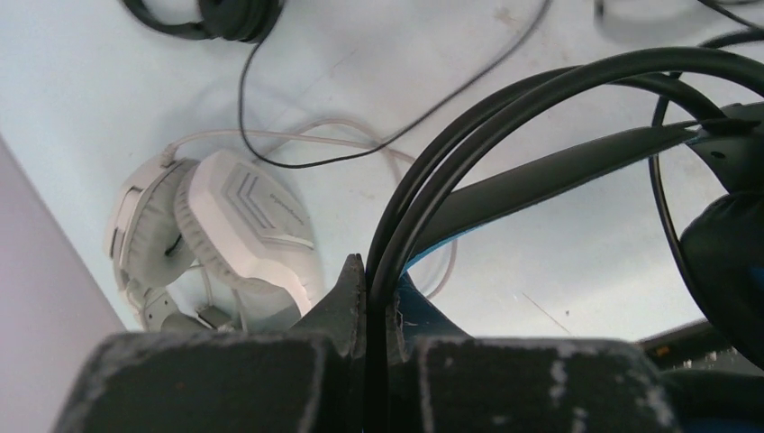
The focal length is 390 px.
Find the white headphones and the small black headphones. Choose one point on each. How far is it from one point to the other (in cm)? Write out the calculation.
White headphones: at (208, 211), depth ≈ 26.1 cm
Small black headphones: at (237, 20), depth ≈ 28.6 cm
Gap across the image ≈ 14.3 cm
Depth gap = 28.6 − 26.1 = 2.5 cm
Total distance = √(gap across the image² + depth gap²) = √(14.3² + 2.5²) = 14.5 cm
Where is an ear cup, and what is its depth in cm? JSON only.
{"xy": [160, 257], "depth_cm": 30.7}
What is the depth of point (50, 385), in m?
0.424
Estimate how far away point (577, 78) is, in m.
0.098
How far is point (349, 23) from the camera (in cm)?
30.5
